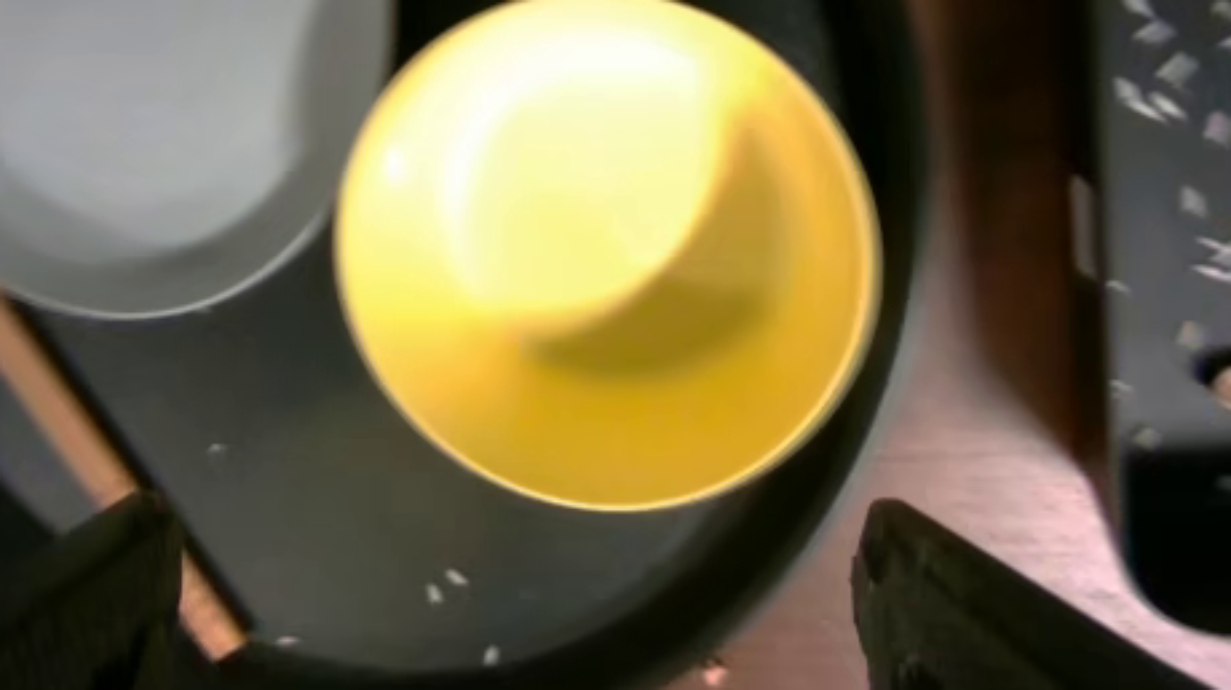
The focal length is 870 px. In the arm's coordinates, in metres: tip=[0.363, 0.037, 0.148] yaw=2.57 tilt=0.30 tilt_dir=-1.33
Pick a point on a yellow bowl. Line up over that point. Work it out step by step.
Yellow bowl: pixel (606, 223)
Going straight down, the gripper lands at: (636, 235)
Offset right in the image: about -0.008 m
Offset up in the image: about 0.003 m
Image right, in the arm's axes = (cos(yaw), sin(yaw)) = (cos(2.57), sin(2.57)) = (-0.841, 0.541)
Image up, in the arm's axes = (-sin(yaw), cos(yaw)) = (-0.541, -0.841)
Move = offset right * image right + offset up * image up = -0.008 * (-0.841, 0.541) + 0.003 * (-0.541, -0.841) = (0.005, -0.007) m
New position = tip + move = (0.363, 0.037) + (0.005, -0.007) = (0.368, 0.030) m
Length of the move = sqrt(0.005^2 + (-0.007)^2) = 0.009 m
Lined up already (within 0.02 m)? 0.009 < 0.02, so yes
